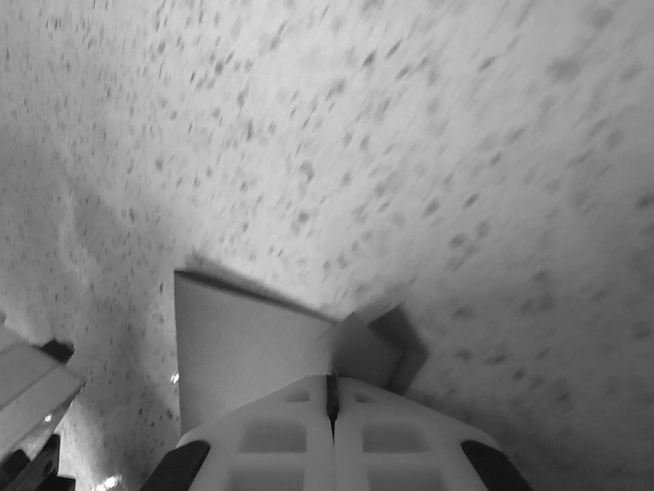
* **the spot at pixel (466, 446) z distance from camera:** 6 centimeters
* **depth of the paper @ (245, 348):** 11 centimeters
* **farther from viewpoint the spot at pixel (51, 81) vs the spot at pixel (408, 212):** The spot at pixel (51, 81)
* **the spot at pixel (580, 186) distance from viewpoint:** 6 centimeters
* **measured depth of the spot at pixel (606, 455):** 6 centimeters
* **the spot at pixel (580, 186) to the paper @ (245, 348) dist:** 9 centimeters
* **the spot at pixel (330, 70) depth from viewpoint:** 9 centimeters
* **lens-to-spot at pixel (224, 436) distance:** 6 centimeters
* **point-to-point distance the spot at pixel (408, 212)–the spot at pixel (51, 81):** 18 centimeters
